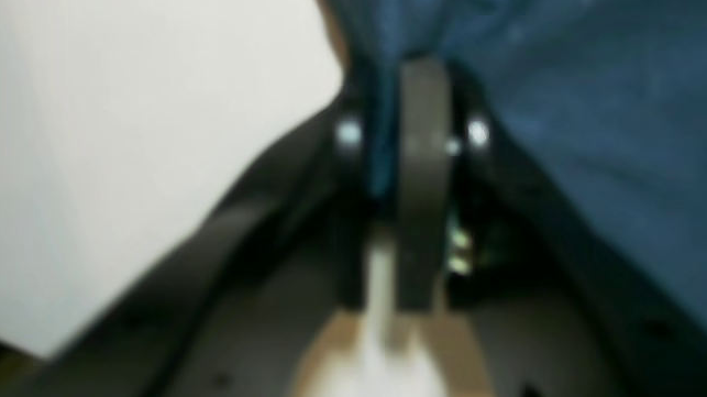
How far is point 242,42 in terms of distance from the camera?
0.12 meters

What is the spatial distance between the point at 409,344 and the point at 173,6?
0.09 meters

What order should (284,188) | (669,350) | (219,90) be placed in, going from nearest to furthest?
1. (669,350)
2. (284,188)
3. (219,90)

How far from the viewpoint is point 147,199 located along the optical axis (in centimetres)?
13.1

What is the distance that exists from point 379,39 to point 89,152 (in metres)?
0.07

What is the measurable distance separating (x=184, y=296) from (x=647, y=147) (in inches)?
3.36

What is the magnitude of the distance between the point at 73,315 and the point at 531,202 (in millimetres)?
105

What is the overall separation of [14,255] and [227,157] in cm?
5.5

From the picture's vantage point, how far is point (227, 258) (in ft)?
0.24

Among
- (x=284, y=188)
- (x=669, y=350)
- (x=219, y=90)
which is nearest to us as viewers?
(x=669, y=350)

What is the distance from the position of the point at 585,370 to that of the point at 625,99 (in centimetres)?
6.2

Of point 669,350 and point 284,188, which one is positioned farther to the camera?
point 284,188

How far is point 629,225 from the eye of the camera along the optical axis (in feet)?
0.35

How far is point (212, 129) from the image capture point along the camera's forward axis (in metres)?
0.13

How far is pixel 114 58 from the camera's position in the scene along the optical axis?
130mm

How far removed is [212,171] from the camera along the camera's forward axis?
12.6cm

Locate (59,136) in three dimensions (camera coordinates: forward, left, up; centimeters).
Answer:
(13.5, 6.4, 1.4)

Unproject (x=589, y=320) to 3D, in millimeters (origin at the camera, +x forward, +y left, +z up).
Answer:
(65, -26, -13)

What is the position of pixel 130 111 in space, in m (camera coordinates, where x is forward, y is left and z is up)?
(0.130, 0.047, 0.019)

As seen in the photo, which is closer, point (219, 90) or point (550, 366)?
point (550, 366)

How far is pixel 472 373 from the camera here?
12.1cm

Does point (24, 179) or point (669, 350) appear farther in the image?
point (24, 179)

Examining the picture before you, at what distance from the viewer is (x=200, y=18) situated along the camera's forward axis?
12.4cm
